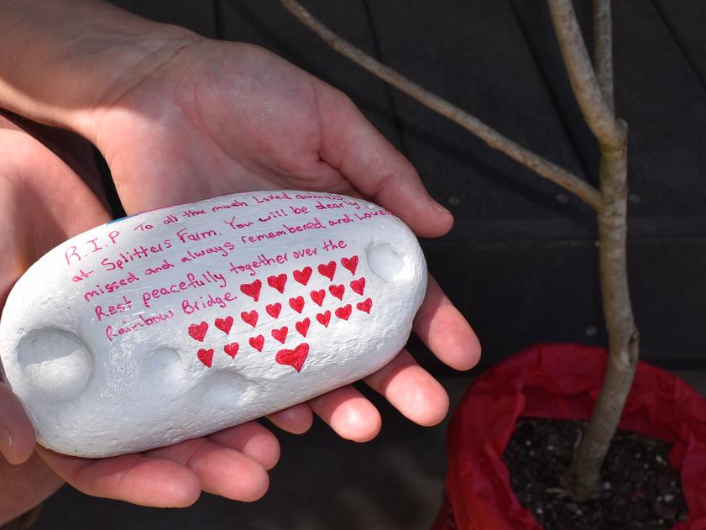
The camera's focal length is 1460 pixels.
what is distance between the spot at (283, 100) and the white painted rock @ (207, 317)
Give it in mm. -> 112 mm
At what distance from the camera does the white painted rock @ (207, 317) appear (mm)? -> 551 mm
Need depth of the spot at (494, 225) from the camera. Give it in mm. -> 714 mm
